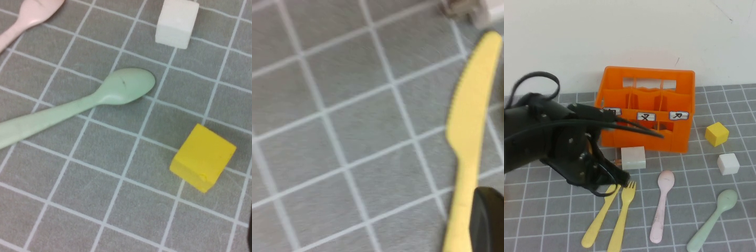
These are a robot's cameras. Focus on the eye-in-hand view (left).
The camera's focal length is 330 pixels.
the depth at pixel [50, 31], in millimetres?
Pixel [50, 31] lies at roughly 336 millimetres from the camera.
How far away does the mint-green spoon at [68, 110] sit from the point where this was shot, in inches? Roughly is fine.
From where the picture was taken, the mint-green spoon at [68, 110] is about 12 inches away.
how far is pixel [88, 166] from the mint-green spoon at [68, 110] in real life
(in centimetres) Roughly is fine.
The distance of the mint-green spoon at [68, 110] from pixel [88, 166] is about 5 centimetres.
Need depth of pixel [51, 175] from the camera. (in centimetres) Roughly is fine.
The distance from the camera to pixel [51, 175] is 28 centimetres.
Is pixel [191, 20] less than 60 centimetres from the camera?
yes
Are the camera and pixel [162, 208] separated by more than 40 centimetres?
no
